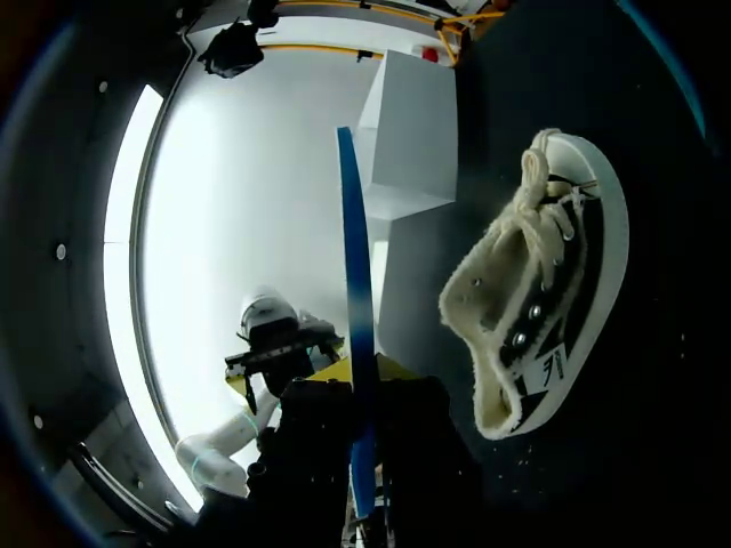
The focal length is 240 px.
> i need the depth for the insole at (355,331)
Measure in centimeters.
8.8cm
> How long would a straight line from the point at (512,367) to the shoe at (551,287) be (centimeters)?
5.2cm
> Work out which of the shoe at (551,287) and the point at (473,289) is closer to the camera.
the shoe at (551,287)
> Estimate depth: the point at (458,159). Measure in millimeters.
350mm
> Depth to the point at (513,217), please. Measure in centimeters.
13.0cm
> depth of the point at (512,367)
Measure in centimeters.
11.6cm
